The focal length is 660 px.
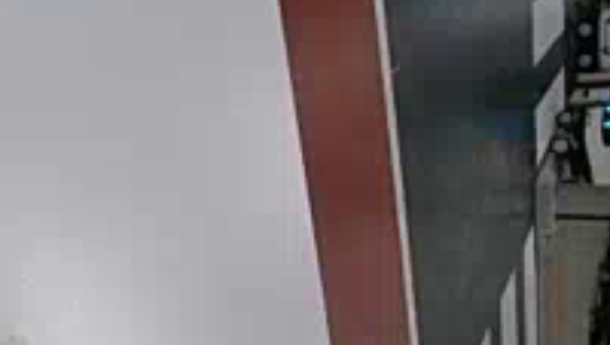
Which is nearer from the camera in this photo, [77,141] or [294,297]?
[77,141]

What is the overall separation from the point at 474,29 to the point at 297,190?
4.129m

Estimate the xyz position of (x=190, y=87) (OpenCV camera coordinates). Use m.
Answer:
(-0.059, -0.043, 0.338)

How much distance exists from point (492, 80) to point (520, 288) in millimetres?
1956

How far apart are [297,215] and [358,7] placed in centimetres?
236.7

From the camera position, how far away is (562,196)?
7815mm

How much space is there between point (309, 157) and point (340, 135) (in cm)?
26.9

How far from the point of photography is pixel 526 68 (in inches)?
234.14

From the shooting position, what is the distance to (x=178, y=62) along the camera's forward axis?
1.075ft

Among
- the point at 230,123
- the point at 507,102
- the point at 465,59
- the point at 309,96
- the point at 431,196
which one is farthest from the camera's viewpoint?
the point at 507,102

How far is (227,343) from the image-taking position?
14.34 inches

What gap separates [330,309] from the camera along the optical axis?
2460 millimetres

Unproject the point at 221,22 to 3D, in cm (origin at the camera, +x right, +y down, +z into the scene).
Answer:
(-4.7, -8.0, 36.3)

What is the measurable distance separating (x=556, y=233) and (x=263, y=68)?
7.235 metres

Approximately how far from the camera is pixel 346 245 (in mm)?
2597

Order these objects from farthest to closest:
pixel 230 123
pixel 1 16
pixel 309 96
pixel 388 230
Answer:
pixel 388 230
pixel 309 96
pixel 230 123
pixel 1 16

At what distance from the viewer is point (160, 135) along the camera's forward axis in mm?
315

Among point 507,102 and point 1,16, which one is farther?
point 507,102

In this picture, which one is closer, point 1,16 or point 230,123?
point 1,16

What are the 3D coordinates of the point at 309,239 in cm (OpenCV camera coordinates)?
(0.2, 4.7, 45.9)

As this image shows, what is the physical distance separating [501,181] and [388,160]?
236.0cm

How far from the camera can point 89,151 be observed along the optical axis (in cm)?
27.2

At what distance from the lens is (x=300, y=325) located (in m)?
0.447
